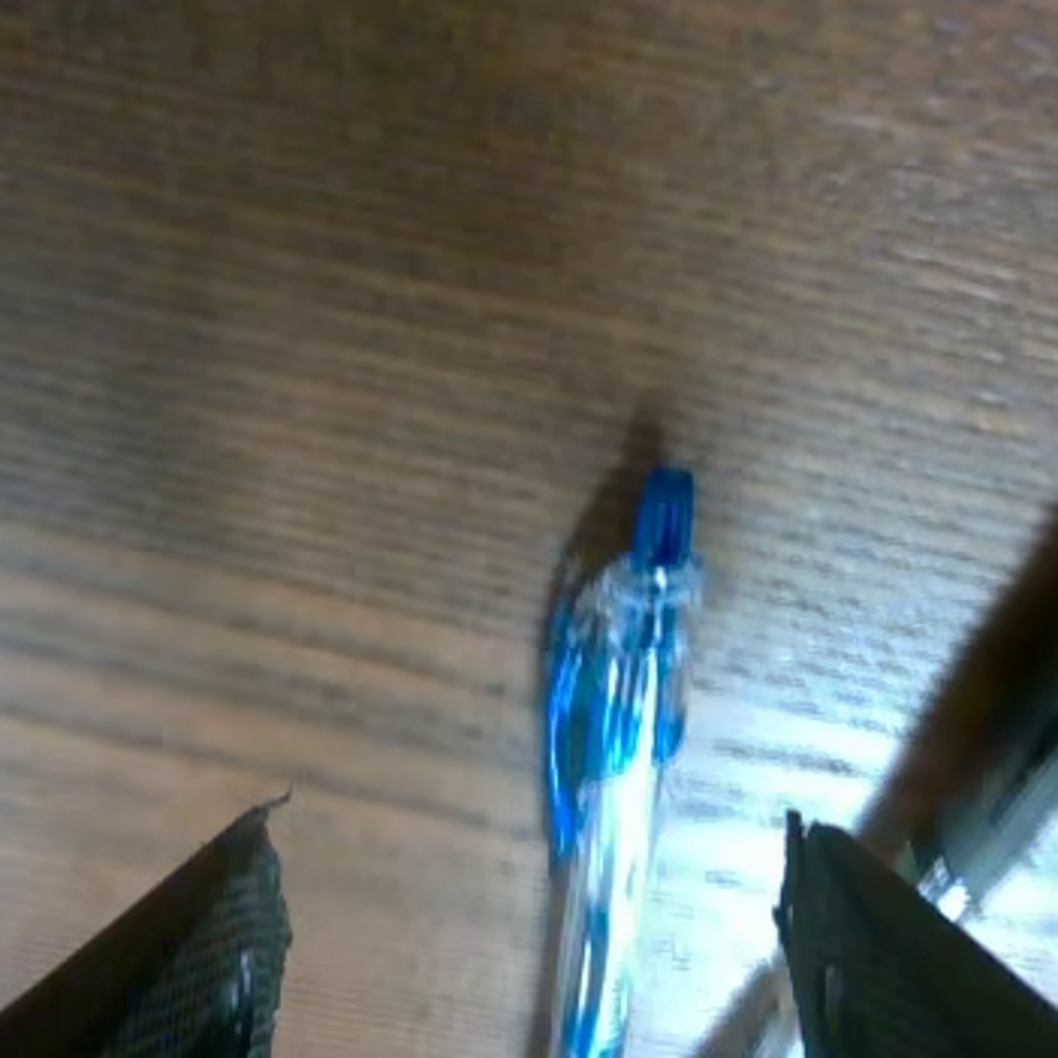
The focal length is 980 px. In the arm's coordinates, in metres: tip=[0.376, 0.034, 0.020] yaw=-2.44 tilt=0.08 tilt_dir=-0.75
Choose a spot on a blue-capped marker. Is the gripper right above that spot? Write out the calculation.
Blue-capped marker: pixel (619, 625)
Spot straight below the gripper: (542, 719)
Error right in the picture: about 0.009 m
Error up in the picture: about 0.015 m
Picture right, in the arm's axes = (cos(yaw), sin(yaw)) = (cos(-2.44), sin(-2.44)) = (-0.764, -0.645)
Picture up, in the arm's axes = (-sin(yaw), cos(yaw)) = (0.645, -0.764)
Move = error right * picture right + error up * picture up = 0.009 * (-0.764, -0.645) + 0.015 * (0.645, -0.764) = (0.003, -0.017) m
Target = tip + move = (0.376, 0.034) + (0.003, -0.017) = (0.379, 0.017) m
Length of the move = sqrt(0.003^2 + (-0.017)^2) = 0.017 m
Lined up (within 0.02 m)? 0.017 < 0.02, so yes
